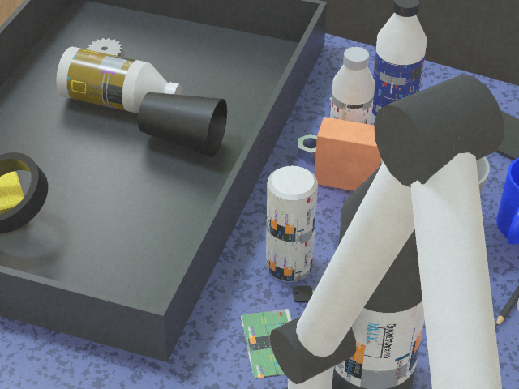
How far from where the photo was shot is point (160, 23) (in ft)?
4.954

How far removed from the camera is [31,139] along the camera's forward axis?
51.80 inches

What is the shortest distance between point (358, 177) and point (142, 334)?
1.144 feet

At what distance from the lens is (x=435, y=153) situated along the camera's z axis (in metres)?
0.589

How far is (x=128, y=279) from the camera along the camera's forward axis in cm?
114.2

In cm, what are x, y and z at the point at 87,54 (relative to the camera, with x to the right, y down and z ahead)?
(-22.6, -18.3, 133.7)

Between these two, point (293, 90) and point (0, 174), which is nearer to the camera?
point (0, 174)

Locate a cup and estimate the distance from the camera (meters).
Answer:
[184, 120], 1.254 meters

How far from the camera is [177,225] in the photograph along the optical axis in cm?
120.5

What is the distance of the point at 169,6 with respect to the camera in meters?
1.509

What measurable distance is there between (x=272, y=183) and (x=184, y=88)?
1.229 feet

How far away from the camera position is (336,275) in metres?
0.771

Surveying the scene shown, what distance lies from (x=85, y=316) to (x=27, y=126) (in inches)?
14.75

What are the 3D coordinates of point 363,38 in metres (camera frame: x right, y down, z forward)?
(0.169, -0.253, 1.657)

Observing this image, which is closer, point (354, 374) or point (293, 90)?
point (354, 374)

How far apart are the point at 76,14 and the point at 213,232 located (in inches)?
21.92

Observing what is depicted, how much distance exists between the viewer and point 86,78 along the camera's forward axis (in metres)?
1.323

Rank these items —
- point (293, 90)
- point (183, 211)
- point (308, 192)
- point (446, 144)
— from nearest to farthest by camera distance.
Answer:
point (446, 144), point (308, 192), point (183, 211), point (293, 90)
